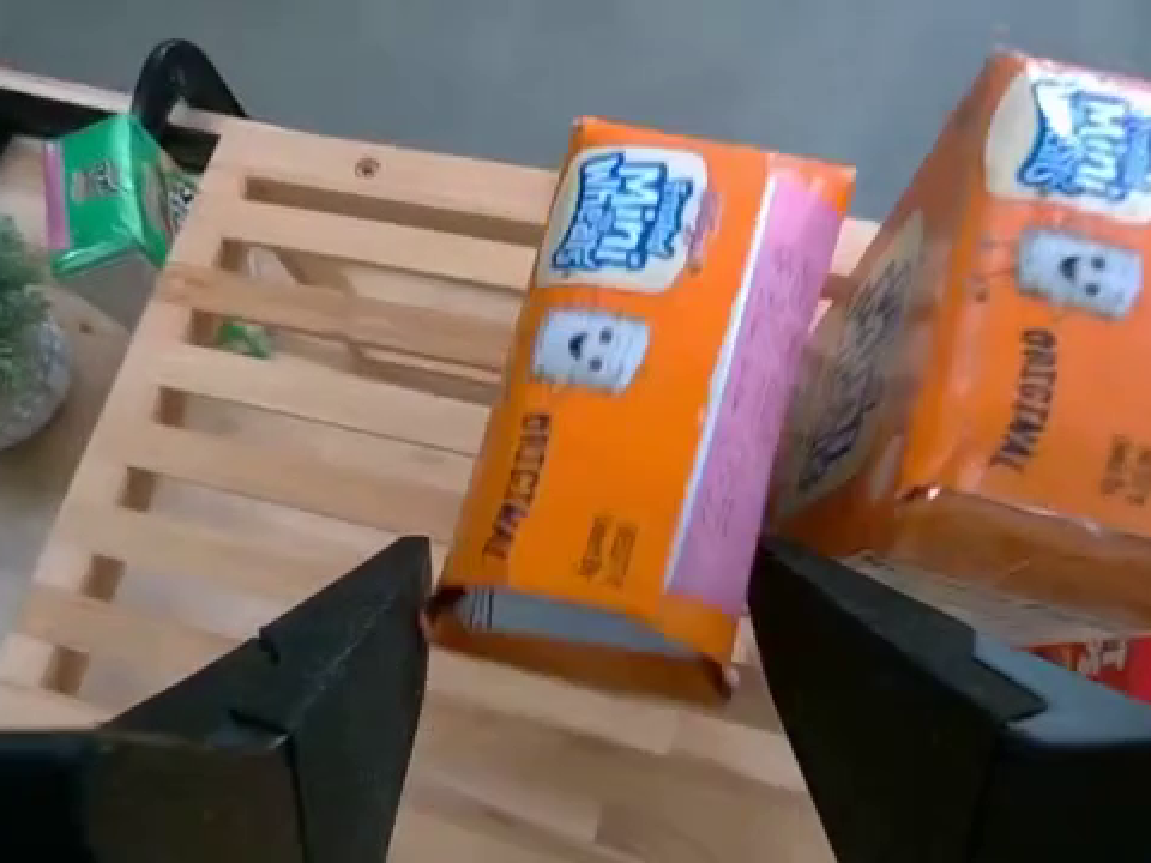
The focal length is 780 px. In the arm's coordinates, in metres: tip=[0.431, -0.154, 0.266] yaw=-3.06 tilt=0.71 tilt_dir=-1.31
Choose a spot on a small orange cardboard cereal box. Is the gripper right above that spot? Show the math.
Small orange cardboard cereal box: at (643, 399)
Going straight down, the gripper lands at: (601, 564)
Error right in the image ~ 0.007 m
Error up in the image ~ 0.017 m
Image right, in the arm's axes = (cos(yaw), sin(yaw)) = (cos(-3.06), sin(-3.06)) = (-0.997, -0.082)
Image up, in the arm's axes = (-sin(yaw), cos(yaw)) = (0.082, -0.997)
Move = error right * image right + error up * image up = 0.007 * (-0.997, -0.082) + 0.017 * (0.082, -0.997) = (-0.006, -0.018) m
New position = tip + move = (0.431, -0.154) + (-0.006, -0.018) = (0.425, -0.172) m
Distance to move = sqrt((-0.006)**2 + (-0.018)**2) = 0.019 m
Lined up (within 0.02 m)? 0.019 < 0.02, so yes
